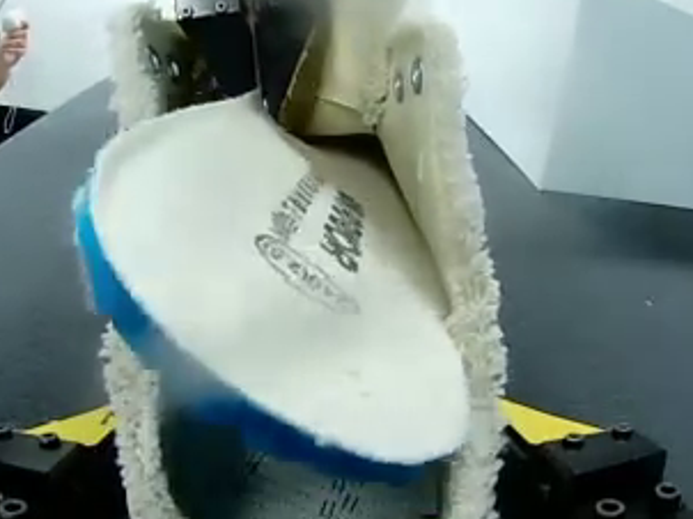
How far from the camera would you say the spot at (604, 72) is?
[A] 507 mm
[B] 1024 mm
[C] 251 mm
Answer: C
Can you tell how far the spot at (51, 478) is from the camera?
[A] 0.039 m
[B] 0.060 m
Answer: B
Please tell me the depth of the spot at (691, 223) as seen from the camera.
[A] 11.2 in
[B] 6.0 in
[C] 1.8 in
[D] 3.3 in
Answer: A
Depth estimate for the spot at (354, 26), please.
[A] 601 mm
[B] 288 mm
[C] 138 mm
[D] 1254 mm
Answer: C
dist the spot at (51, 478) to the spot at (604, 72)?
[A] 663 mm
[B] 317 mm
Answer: B
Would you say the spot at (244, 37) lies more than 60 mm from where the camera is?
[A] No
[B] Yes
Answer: B
